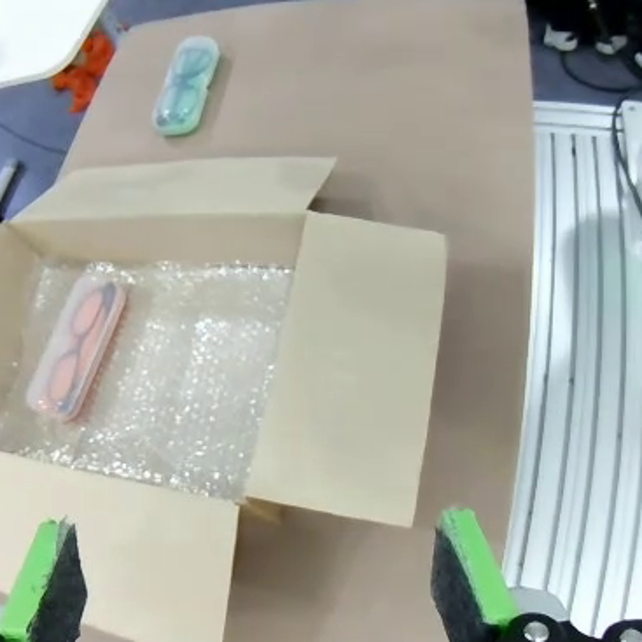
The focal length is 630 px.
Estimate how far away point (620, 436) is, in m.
0.60
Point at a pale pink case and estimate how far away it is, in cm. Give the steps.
Location: (77, 348)
Edges: (47, 414), (107, 280)
Apparent span = sqrt((107 - 47)**2 + (414 - 280)**2) = 147 px
Physical span ~ 15.6 cm
Depth = focal length * physical span / apparent span = 630 * 15.6 / 147 = 66.9 cm
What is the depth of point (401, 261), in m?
0.50
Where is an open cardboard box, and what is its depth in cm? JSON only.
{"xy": [345, 366], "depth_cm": 47.1}
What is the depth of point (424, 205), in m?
0.61
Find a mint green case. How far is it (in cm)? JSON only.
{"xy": [188, 84], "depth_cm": 76.6}
